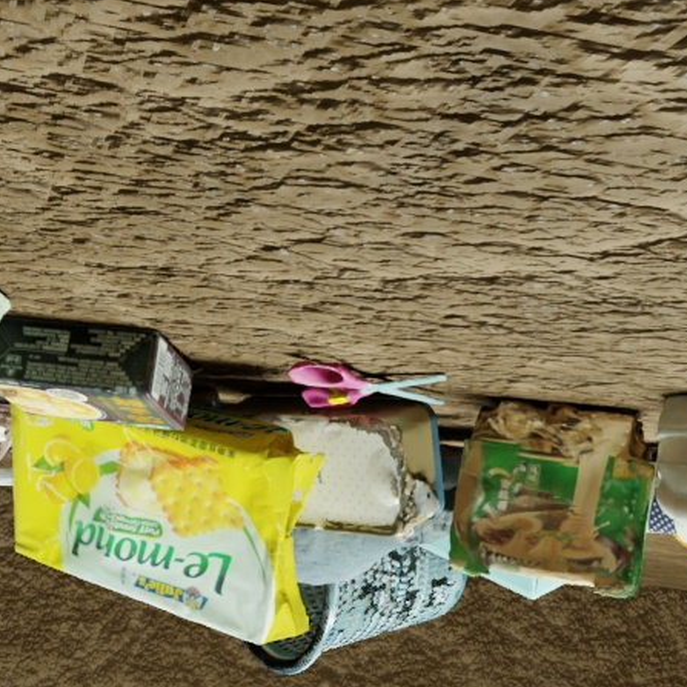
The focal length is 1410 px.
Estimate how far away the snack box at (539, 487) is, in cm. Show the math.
Endpoints: (458, 479), (650, 508)
Physical size ~ 12.8 cm
Size in pixels = sqrt((650 - 458)**2 + (508 - 479)**2) = 194 px
Distance from the camera = focal length * physical size / size in pixels = 1410 * 12.8 / 194 = 93.0 cm
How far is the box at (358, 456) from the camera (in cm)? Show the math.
Endpoints: (228, 410), (435, 417)
Physical size ~ 14.7 cm
Size in pixels = sqrt((435 - 228)**2 + (417 - 410)**2) = 207 px
Distance from the camera = focal length * physical size / size in pixels = 1410 * 14.7 / 207 = 100.1 cm
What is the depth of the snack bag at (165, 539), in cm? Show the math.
Endpoints: (14, 464), (321, 464)
Physical size ~ 21.9 cm
Size in pixels = 321 - 14 = 307 px
Distance from the camera = focal length * physical size / size in pixels = 1410 * 21.9 / 307 = 100.6 cm
